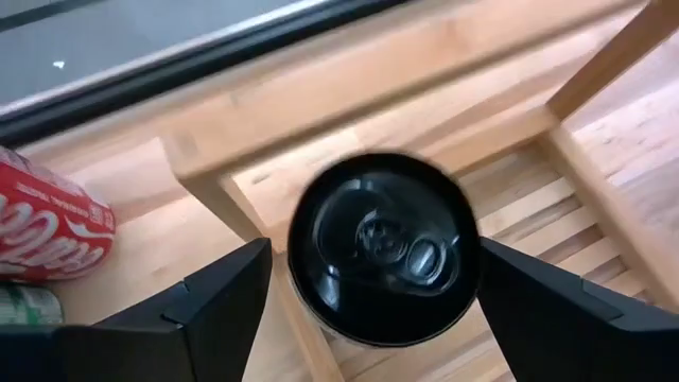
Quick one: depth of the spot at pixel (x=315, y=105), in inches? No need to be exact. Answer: The spot at pixel (x=315, y=105) sits about 4 in away.
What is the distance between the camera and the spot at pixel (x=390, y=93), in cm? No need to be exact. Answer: Somewhere near 10 cm.
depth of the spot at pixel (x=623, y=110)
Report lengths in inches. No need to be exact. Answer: Somewhere near 12 in.
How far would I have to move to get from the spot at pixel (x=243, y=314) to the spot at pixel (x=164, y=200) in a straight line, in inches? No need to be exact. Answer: I get 8 in.
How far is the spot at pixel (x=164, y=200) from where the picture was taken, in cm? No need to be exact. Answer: Close to 26 cm.
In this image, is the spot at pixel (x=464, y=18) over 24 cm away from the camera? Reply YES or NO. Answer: NO
